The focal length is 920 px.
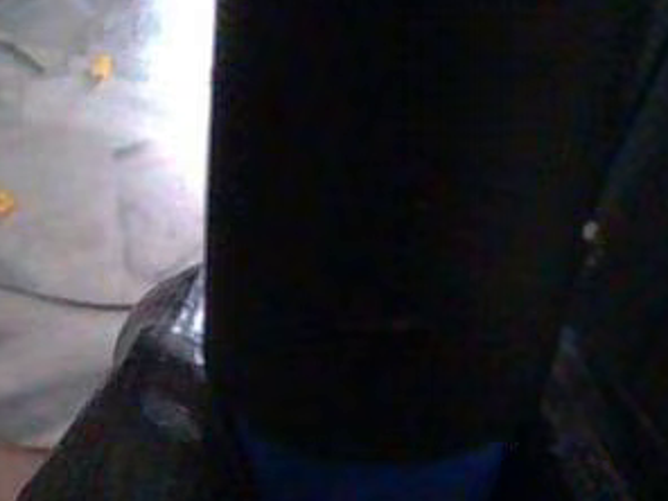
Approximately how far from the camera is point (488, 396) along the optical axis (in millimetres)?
65

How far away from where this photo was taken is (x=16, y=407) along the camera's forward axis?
119.5 cm

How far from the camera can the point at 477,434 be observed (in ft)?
0.216

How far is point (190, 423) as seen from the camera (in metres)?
0.066

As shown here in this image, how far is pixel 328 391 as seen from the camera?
63 mm

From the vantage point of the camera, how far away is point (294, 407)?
64 mm

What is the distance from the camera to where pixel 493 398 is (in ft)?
0.214

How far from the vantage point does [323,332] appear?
0.061m
